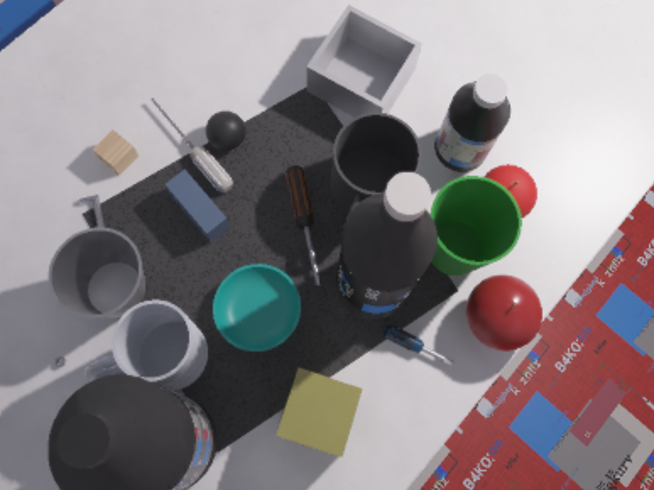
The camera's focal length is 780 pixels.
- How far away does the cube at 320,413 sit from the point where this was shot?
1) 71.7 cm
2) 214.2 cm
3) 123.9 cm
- 1)
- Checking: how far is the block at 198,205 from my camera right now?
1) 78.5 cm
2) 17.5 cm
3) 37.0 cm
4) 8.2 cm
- 1)
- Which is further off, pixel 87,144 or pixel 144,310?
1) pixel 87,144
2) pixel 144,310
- 1)
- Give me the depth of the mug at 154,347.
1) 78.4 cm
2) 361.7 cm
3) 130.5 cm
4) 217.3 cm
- 1)
